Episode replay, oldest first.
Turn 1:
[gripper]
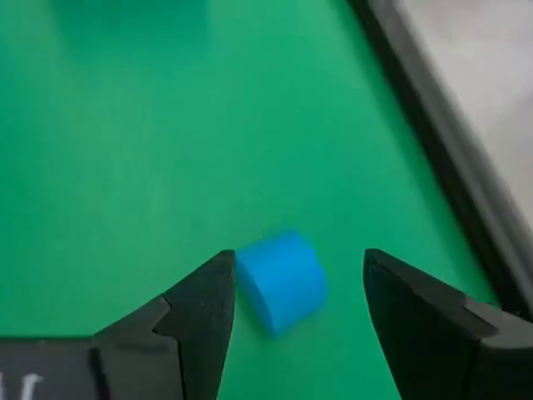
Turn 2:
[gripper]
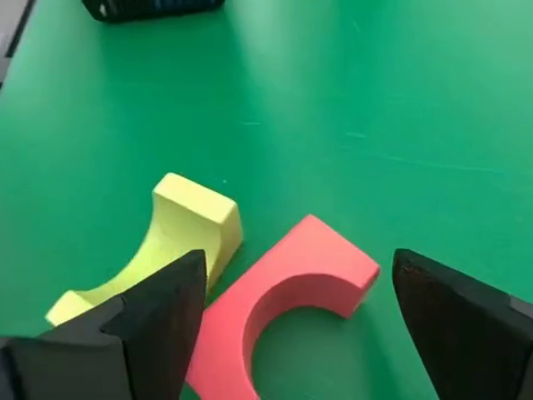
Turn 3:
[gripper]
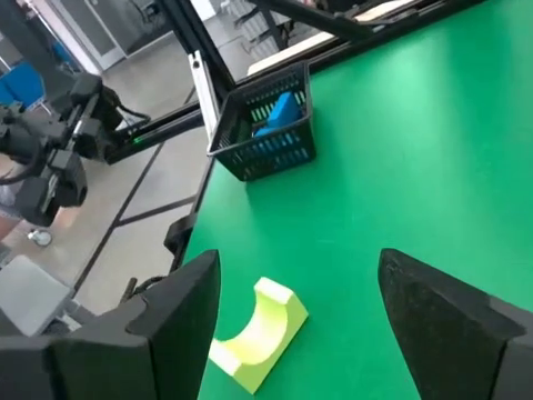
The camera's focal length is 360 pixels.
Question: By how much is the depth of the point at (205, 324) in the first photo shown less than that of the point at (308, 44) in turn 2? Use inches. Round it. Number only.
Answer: 6

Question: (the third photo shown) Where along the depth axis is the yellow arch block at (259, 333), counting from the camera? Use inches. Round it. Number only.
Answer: 9

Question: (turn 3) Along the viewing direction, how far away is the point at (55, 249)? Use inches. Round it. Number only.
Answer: 100

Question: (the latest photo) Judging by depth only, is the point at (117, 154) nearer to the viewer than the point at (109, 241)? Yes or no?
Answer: yes

